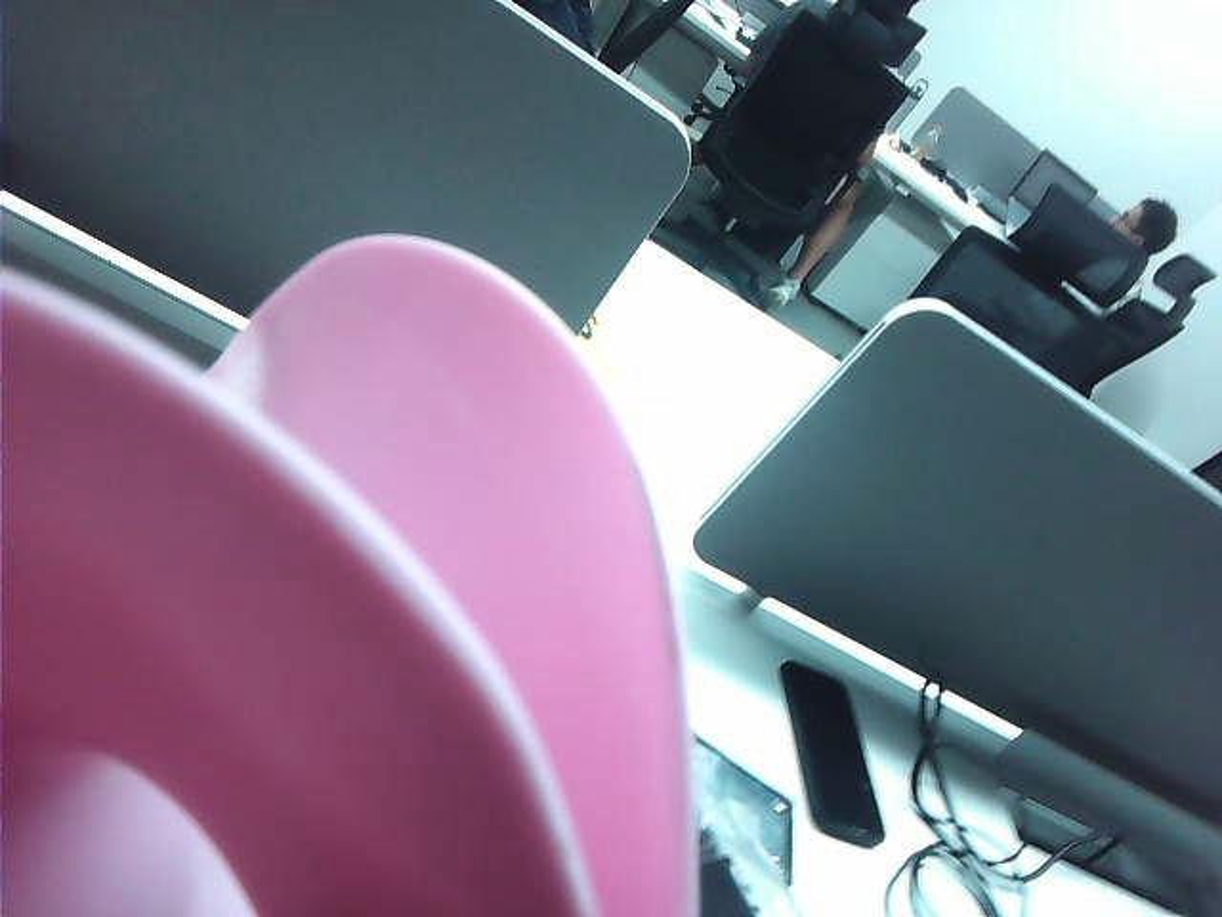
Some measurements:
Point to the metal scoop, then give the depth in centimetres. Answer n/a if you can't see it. n/a
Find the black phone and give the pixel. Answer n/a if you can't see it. (833, 751)
